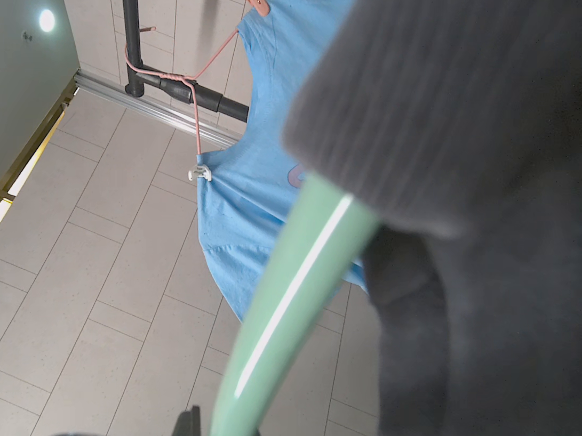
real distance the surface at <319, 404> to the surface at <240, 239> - 16 inches
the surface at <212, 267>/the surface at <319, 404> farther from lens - the surface at <319, 404>
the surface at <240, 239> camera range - 19 inches
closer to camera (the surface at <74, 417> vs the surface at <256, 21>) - the surface at <256, 21>
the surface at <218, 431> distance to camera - 3 inches
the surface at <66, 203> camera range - 27 inches
